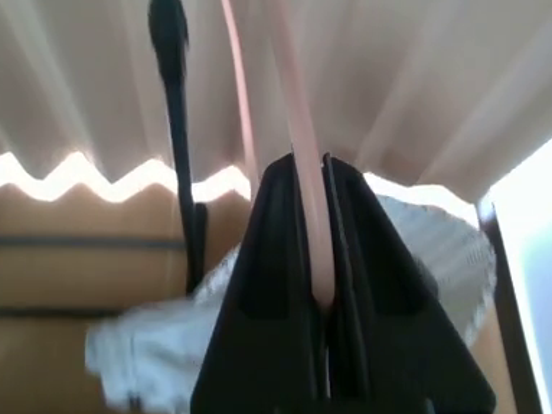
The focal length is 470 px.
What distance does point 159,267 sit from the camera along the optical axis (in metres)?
1.122

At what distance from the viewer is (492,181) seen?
1.163 meters

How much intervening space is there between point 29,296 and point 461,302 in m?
0.902

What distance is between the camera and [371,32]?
0.824 m

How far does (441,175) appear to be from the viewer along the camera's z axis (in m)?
1.193

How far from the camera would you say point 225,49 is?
2.647 ft

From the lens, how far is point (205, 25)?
2.462ft

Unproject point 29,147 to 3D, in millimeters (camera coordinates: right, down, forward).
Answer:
(-568, -137, 1078)

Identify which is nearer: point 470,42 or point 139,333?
point 139,333

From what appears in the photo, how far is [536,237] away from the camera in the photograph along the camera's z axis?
1.065m

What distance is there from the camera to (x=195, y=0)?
2.303ft

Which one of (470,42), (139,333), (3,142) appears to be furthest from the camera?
(3,142)

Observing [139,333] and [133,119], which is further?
[133,119]

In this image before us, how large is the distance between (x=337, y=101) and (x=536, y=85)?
15.07 inches

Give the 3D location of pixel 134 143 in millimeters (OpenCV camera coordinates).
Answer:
(-336, -152, 1118)

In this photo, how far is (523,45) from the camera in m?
0.803

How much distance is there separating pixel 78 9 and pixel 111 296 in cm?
63.2

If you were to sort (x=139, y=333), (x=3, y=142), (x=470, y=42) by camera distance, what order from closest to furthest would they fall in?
(x=139, y=333)
(x=470, y=42)
(x=3, y=142)

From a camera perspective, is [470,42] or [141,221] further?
[141,221]

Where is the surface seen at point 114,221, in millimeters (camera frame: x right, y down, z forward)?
(-391, 34, 1145)

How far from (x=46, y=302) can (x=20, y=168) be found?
0.338 metres

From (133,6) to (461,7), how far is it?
0.526m

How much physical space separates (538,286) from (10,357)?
117.1 centimetres
